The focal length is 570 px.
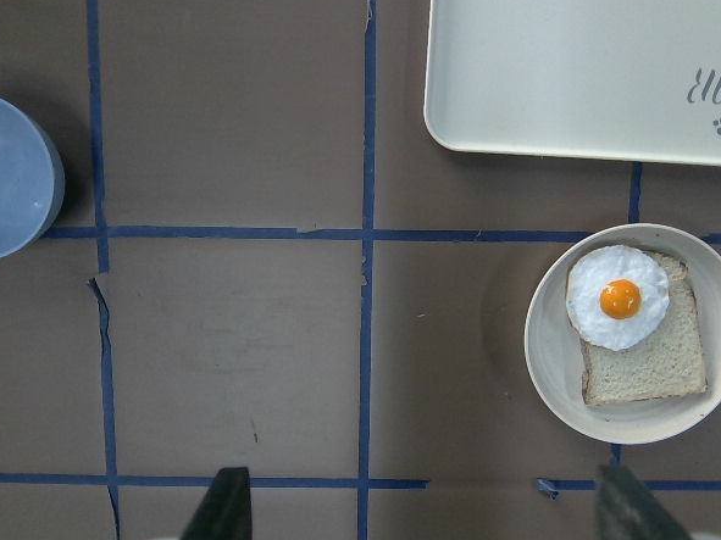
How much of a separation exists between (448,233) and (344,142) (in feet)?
0.407

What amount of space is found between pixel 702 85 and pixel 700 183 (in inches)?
3.36

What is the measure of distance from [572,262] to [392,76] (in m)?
0.229

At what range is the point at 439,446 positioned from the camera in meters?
0.536

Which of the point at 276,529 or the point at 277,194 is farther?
the point at 276,529

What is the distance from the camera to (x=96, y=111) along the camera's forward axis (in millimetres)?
507

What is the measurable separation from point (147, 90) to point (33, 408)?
315 millimetres

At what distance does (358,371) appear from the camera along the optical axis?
20.83 inches

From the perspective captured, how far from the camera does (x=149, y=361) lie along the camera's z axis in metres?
0.531

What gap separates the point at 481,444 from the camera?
53.5 centimetres

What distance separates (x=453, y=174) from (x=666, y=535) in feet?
1.387

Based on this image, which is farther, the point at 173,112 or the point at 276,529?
the point at 276,529

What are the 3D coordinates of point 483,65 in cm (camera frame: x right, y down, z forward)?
(10.8, -17.9, 49.5)

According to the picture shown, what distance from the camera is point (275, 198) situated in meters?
0.513

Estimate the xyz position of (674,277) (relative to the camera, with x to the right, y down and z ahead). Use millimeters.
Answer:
(279, 6, 497)

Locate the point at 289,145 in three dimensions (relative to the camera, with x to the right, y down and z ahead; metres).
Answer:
(-0.063, -0.111, 0.508)

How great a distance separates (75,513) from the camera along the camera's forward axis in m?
0.549

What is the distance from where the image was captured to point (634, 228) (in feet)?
1.595

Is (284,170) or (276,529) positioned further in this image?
(276,529)

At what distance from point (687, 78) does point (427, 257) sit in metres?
0.277

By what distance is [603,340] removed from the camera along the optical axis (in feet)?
1.623
